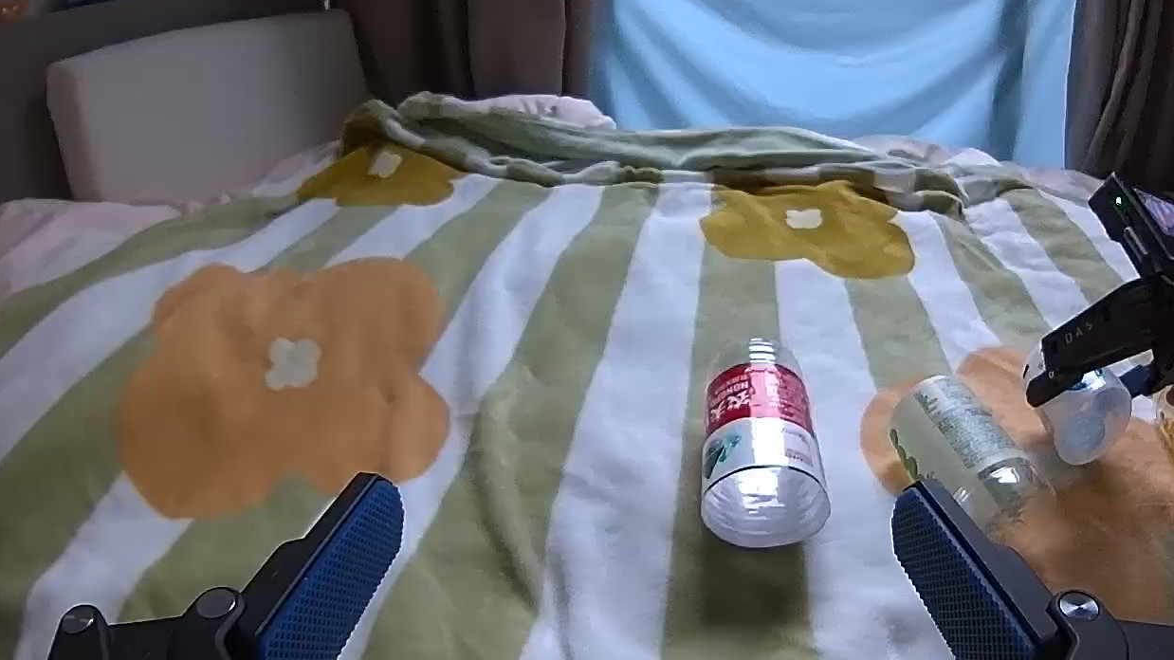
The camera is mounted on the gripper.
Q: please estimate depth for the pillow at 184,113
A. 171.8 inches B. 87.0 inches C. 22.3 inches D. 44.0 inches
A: C
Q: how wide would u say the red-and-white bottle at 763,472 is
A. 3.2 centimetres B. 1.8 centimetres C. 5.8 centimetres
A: C
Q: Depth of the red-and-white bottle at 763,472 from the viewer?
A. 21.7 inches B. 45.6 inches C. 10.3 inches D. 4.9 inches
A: C
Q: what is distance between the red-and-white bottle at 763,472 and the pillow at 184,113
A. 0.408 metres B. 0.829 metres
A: B
